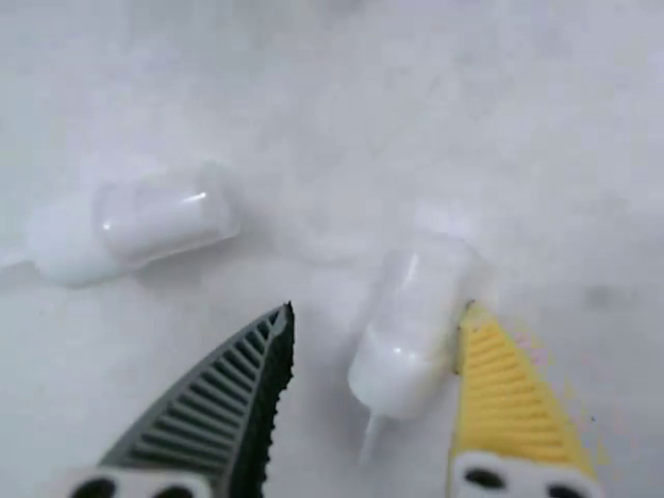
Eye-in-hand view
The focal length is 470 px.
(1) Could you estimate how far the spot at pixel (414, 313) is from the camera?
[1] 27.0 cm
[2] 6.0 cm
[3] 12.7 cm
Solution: [3] 12.7 cm
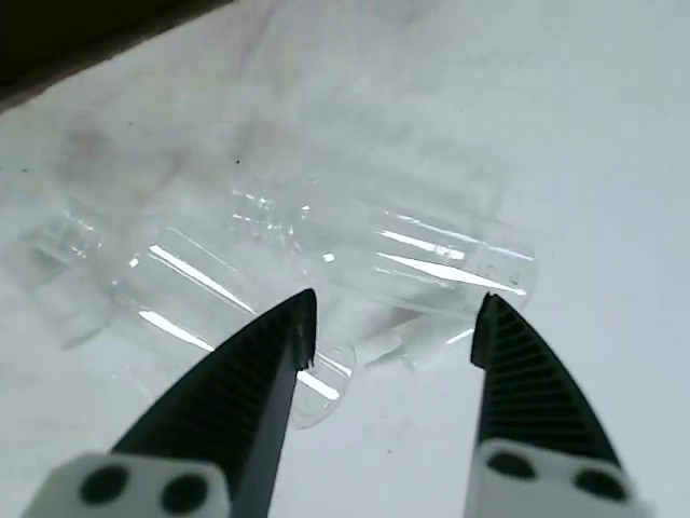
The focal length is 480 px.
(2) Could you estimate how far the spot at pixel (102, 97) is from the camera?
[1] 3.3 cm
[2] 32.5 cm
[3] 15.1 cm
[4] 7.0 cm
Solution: [3] 15.1 cm
